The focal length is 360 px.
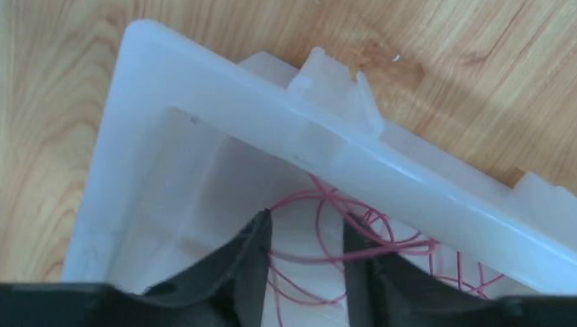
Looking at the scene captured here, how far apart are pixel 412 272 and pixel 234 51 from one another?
9.7cm

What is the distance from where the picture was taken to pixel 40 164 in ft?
0.546

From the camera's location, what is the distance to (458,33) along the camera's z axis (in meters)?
0.120

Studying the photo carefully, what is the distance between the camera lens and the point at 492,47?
4.73 inches

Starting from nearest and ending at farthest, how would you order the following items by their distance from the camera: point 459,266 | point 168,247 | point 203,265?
point 203,265 → point 459,266 → point 168,247

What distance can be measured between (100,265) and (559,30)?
15.0cm

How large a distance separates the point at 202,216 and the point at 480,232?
126 mm

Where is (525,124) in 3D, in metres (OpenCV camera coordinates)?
(0.089, -0.015, 0.129)

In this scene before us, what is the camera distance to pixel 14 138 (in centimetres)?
16.3

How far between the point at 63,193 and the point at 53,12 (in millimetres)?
79

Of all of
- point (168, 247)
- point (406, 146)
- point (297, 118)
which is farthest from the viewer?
point (168, 247)

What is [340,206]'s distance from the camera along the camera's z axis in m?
0.146

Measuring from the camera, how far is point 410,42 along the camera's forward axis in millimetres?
124

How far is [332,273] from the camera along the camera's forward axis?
0.167 meters

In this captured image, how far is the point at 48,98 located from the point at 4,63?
19 millimetres

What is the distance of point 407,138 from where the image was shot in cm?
13.1

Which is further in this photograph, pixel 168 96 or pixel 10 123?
pixel 10 123

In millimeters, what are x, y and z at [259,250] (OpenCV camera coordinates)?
(-9, 29, 121)

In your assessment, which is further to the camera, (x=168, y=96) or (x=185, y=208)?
(x=185, y=208)

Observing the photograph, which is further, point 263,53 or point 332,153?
point 263,53

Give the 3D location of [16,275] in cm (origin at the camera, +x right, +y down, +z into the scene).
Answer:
(-14.7, 6.1, 19.9)

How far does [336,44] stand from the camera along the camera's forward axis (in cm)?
12.7

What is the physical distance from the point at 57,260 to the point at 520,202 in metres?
0.216
